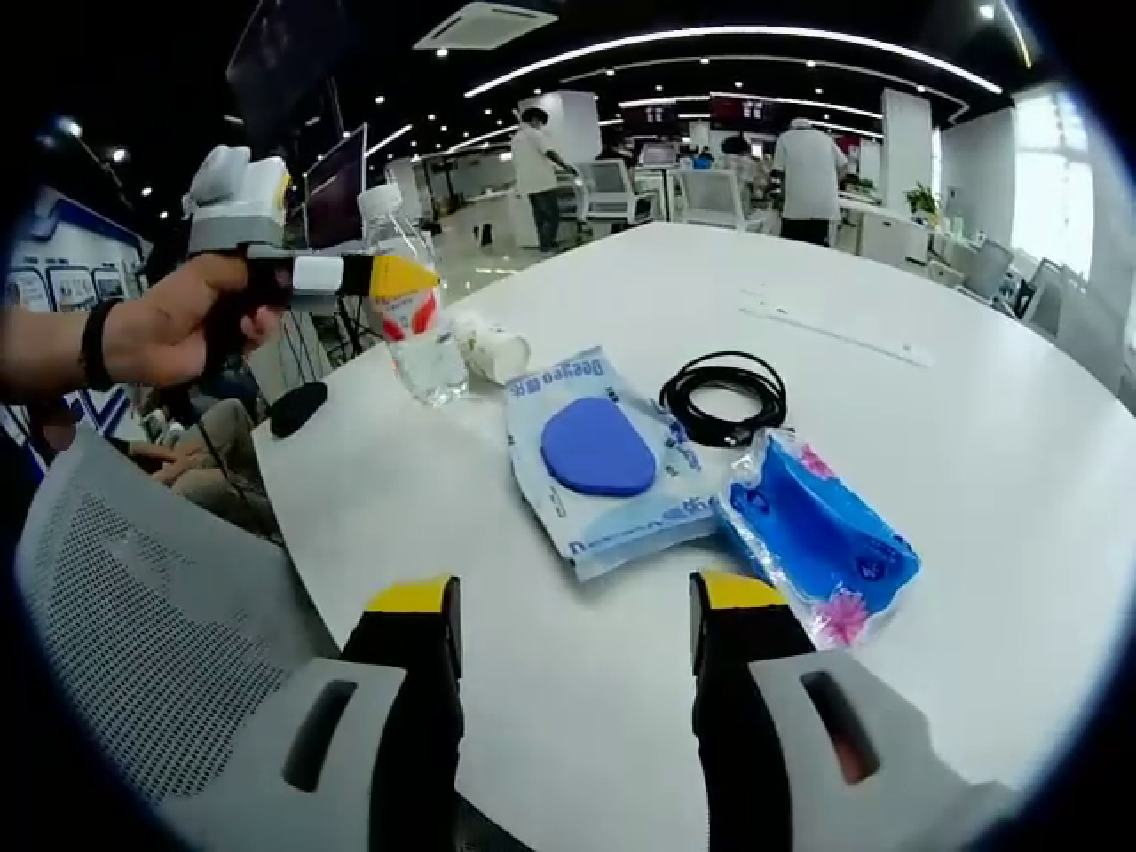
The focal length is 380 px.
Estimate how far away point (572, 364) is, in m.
0.349
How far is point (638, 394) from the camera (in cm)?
32.1
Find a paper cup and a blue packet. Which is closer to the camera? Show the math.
Paper cup: at (494, 354), depth ~ 34.7 cm
Blue packet: at (803, 531), depth ~ 18.1 cm
Depths: 18.1 < 34.7
Answer: blue packet
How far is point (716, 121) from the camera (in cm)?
217.3
